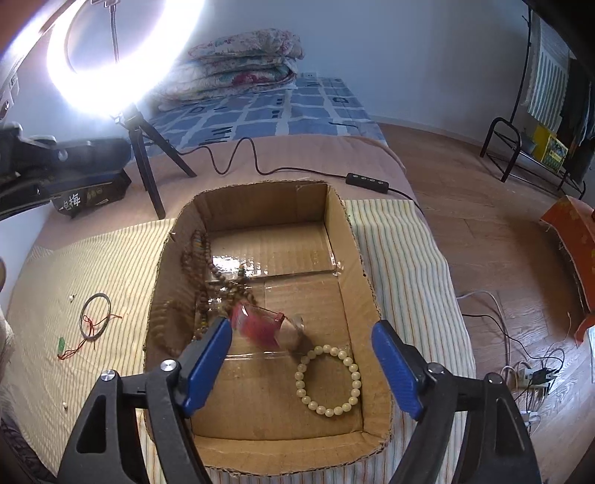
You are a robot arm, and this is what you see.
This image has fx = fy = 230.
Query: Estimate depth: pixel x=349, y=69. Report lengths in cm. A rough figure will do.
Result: 107 centimetres
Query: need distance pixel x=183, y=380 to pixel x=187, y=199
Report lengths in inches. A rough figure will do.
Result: 14 inches
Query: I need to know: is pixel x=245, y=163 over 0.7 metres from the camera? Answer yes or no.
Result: no
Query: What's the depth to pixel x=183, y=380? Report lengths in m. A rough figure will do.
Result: 0.06 metres
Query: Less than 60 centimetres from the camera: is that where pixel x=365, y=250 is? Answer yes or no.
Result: yes
